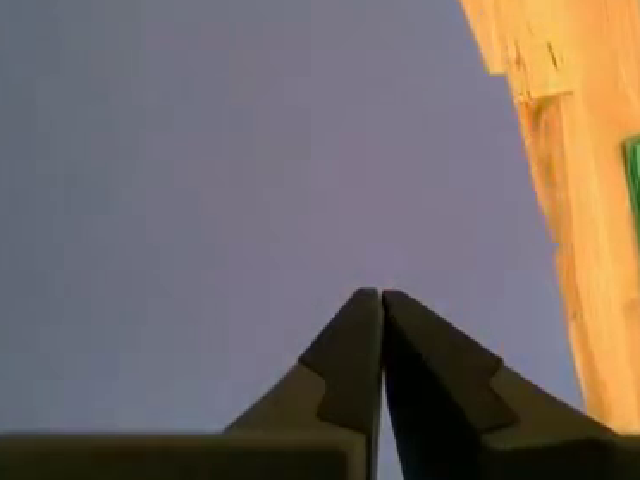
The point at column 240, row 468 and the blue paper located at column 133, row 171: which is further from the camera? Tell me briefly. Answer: That's the blue paper located at column 133, row 171.
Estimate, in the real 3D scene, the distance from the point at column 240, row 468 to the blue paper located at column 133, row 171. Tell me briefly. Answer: I'd say 22.4 centimeters.
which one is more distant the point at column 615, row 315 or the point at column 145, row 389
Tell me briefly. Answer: The point at column 615, row 315 sits farther back.
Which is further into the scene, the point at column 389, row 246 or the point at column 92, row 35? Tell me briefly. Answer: My answer is the point at column 389, row 246.
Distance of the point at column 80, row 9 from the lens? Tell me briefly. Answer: That's 22.9 centimeters.
